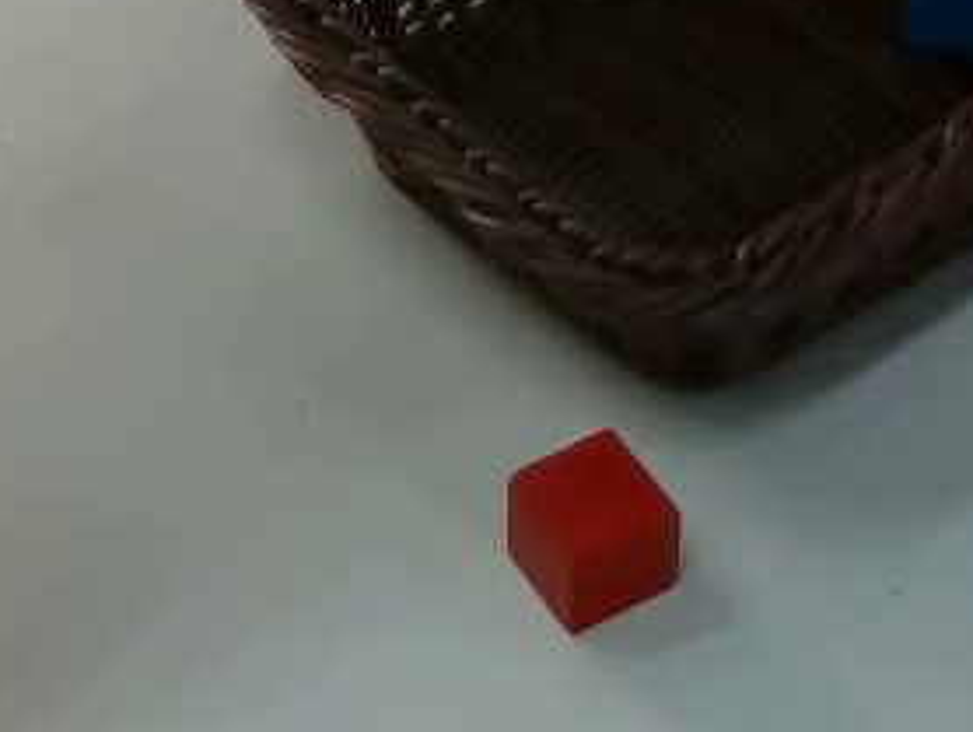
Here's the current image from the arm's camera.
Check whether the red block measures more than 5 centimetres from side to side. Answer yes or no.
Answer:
no
